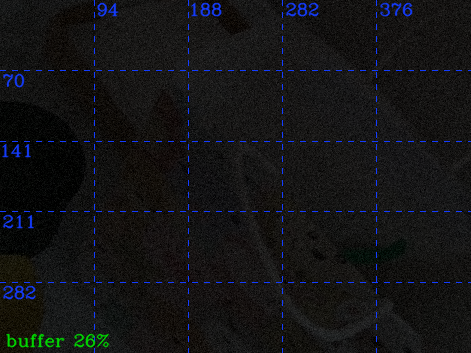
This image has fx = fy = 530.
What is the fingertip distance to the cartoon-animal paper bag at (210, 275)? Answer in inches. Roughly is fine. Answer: 9
